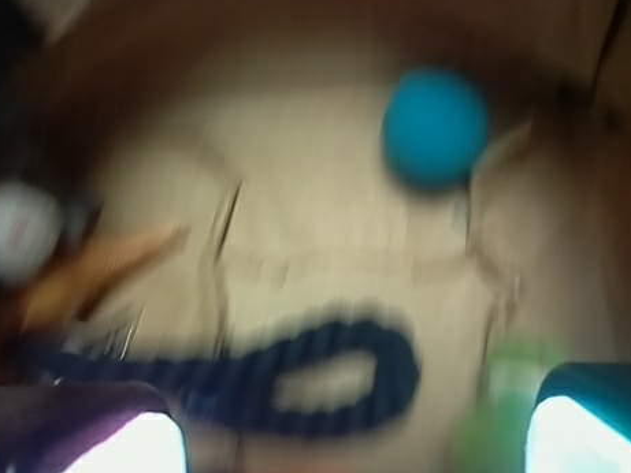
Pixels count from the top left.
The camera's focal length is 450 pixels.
pixel (45, 230) further from lens than pixel (546, 208)
=> no
How far into the scene is pixel (444, 140), counting from the camera in meters? No need to be exact. Just the number.
=> 0.17
Estimate, in the real 3D scene, the distance from pixel (36, 282) to pixel (585, 261). (in meters) No need to be exact. Just the number.
=> 0.21
